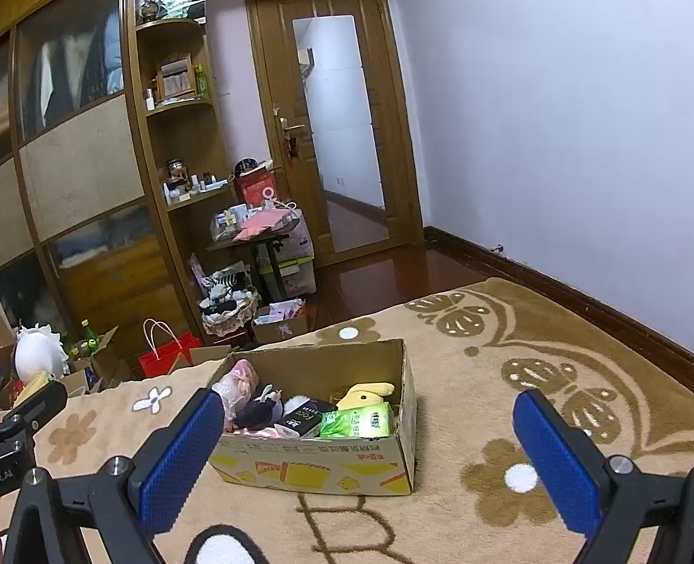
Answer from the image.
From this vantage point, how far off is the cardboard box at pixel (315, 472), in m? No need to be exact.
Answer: 0.32 meters
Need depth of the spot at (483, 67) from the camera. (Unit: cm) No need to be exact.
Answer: 135 centimeters
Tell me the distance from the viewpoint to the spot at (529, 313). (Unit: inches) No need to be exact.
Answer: 23 inches
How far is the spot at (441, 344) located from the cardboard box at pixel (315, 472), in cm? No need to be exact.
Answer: 31 centimeters
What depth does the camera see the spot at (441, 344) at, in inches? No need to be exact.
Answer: 21 inches
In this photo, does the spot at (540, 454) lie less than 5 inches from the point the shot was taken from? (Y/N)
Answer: Y
